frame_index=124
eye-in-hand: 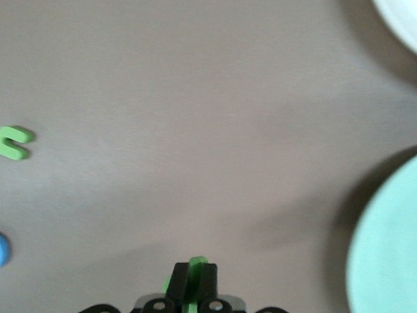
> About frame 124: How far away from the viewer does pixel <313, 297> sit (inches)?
about 9.5 inches
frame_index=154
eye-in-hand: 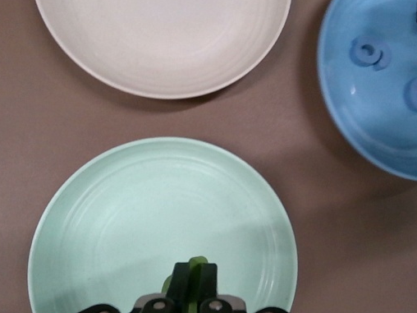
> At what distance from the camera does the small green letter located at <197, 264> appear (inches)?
about 6.2 inches
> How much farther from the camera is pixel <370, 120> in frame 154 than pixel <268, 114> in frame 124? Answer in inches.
1.7 inches
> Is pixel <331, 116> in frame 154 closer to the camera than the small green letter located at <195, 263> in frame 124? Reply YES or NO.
NO
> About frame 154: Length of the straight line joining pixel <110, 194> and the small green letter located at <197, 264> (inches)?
about 4.6 inches
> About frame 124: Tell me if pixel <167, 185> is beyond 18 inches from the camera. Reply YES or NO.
NO
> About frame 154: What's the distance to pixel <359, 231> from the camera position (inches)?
about 10.9 inches
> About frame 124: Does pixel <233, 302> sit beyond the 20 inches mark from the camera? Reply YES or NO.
NO
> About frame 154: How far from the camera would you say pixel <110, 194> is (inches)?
about 9.8 inches
